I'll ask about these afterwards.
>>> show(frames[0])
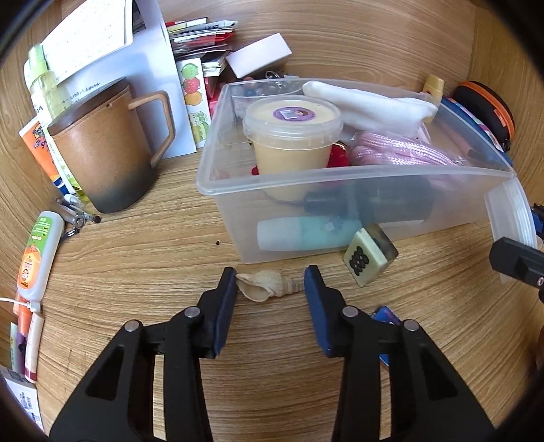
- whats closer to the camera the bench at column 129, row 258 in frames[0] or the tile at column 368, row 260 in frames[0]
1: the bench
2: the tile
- 2
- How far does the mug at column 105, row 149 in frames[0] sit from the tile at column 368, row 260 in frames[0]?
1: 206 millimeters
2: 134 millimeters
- 1
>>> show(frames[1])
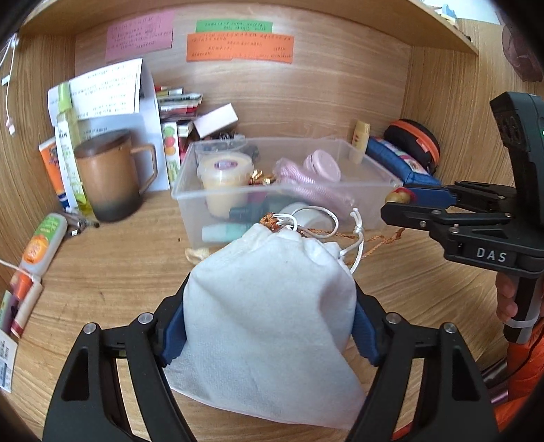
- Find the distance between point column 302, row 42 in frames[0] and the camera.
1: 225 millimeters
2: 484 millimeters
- 1
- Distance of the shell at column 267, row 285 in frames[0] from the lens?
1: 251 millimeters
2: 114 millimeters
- 2
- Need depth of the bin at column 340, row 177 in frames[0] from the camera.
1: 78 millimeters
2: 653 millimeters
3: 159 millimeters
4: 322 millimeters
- 1
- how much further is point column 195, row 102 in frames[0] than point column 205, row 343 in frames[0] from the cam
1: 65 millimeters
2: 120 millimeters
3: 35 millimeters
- 2
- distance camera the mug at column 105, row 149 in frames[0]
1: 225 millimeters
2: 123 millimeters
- 2
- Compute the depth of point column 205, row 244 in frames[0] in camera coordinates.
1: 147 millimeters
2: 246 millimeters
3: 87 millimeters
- 1
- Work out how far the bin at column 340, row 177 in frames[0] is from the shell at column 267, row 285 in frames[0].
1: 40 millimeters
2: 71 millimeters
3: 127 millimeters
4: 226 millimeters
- 2
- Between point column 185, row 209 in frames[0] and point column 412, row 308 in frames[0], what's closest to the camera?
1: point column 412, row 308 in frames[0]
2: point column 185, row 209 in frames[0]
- 1
